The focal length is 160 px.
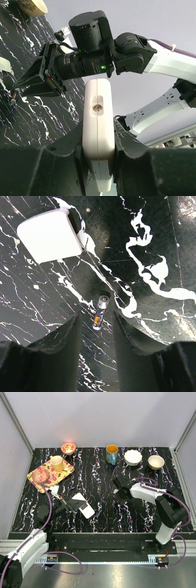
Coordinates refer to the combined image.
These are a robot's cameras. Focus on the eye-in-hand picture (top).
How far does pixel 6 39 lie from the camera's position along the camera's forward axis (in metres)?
0.43

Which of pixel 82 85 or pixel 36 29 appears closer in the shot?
pixel 36 29

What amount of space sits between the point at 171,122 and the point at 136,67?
2.140 ft

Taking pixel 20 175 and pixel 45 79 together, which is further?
pixel 45 79

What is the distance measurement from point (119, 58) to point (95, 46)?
0.169ft

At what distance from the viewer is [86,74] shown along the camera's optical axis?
344 millimetres

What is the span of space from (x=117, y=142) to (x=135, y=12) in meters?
0.80

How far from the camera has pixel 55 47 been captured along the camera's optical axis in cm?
35.1

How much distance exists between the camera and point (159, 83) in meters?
0.80

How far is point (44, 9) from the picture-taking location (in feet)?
2.06

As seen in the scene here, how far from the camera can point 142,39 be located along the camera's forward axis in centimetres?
34.0

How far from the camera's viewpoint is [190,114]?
82.0cm

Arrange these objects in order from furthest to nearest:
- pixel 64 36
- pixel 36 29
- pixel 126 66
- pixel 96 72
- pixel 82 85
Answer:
1. pixel 82 85
2. pixel 36 29
3. pixel 64 36
4. pixel 96 72
5. pixel 126 66

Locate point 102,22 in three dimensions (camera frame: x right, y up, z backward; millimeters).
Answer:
(8, 130, -275)

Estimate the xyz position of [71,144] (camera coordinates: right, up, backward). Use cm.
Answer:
(-1.4, -2.4, -8.3)

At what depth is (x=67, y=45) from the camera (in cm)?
39.4

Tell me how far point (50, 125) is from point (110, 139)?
371 millimetres
